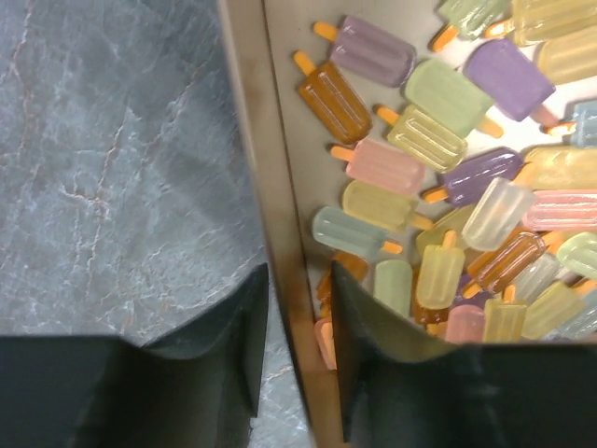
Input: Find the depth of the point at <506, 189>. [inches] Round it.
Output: approx. 5 inches
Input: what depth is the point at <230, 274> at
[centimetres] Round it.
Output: approx. 17 centimetres
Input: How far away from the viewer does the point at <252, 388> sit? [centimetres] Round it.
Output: approx. 9 centimetres
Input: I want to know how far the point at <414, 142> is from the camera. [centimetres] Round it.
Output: approx. 13 centimetres
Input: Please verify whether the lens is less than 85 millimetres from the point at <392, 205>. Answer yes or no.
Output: no
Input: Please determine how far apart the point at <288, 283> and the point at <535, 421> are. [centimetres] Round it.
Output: approx. 11 centimetres
